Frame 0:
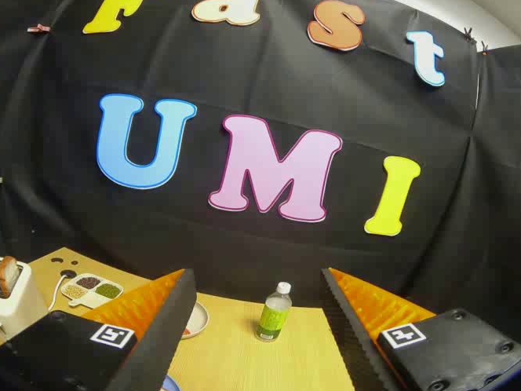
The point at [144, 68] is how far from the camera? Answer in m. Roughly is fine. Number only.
0.66
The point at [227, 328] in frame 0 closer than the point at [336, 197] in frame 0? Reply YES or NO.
YES.
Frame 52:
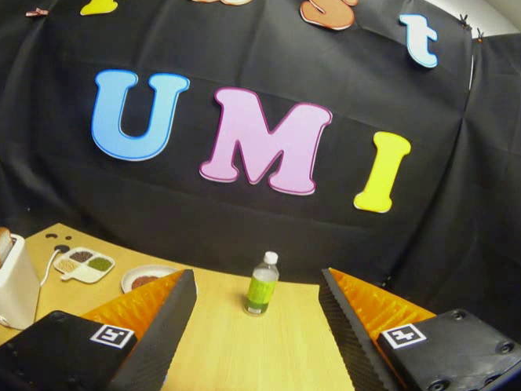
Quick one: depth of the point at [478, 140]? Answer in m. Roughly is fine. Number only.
0.73
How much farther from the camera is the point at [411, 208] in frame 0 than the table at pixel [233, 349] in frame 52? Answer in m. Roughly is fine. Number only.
0.33
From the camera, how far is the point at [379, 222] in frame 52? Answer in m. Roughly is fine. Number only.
0.84
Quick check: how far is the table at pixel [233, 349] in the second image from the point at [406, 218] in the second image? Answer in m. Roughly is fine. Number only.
0.77
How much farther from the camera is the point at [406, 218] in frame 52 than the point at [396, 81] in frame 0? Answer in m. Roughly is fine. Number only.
0.15
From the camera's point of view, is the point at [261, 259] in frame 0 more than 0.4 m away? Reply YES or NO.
YES.
